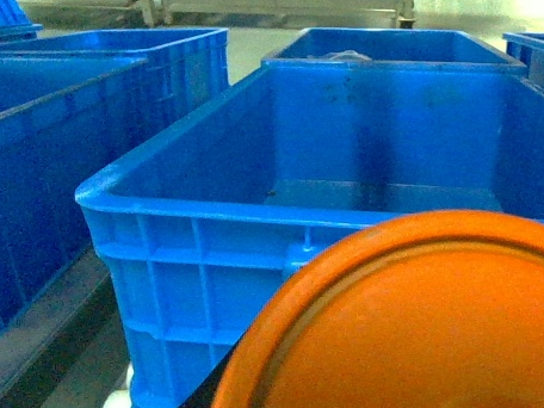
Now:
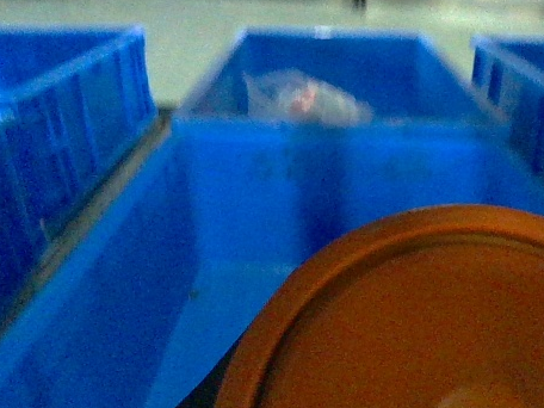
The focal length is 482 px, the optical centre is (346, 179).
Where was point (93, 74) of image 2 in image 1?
[193, 51]
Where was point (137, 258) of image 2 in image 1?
[243, 129]
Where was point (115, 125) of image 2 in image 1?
[204, 99]
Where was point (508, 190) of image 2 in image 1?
[521, 102]
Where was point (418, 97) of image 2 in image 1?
hidden
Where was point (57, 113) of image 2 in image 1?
[170, 72]
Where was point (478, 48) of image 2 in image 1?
[510, 41]
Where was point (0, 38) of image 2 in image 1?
[115, 39]
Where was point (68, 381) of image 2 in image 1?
[210, 167]
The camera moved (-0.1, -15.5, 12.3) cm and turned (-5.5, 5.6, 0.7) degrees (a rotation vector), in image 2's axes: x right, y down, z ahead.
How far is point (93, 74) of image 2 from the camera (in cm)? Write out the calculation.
In image 1: (193, 51)
Lens distortion: small
Corrected for the turn = (193, 51) rotated by (5.5, -5.6, -0.7) degrees = (131, -4)
Parallax in y = -4 − 74 = -78 px
Pixels from centre = -4 − 179 = -183 px
Depth = (focal length × move down − pixels from centre × move ahead) / parallax = (482 × (-15.5) − (-183) × 12.3) / (-78) = (-7471 − (-2250.9)) / (-78) = -5220.1 / (-78) = 66.9 cm
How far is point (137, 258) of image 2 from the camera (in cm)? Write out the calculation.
In image 1: (243, 129)
Lens distortion: small
Corrected for the turn = (243, 129) rotated by (5.5, -5.6, -0.7) degrees = (190, 81)
Parallax in y = 81 − 258 = -177 px
Pixels from centre = 81 − 179 = -98 px
Depth = (focal length × move down − pixels from centre × move ahead) / parallax = (482 × (-15.5) − (-98) × 12.3) / (-177) = (-7471 − (-1205.4)) / (-177) = -6265.6 / (-177) = 35.4 cm
